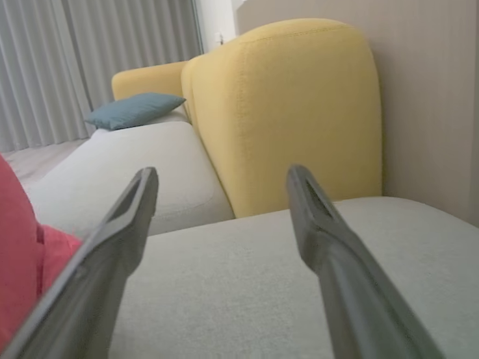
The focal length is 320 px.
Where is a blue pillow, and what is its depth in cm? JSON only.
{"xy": [132, 111], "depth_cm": 173.6}
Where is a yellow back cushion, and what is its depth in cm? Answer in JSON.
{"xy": [283, 88], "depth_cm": 57.3}
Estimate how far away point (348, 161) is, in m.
0.624
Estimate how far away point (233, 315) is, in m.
0.300
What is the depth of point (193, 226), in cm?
66.1
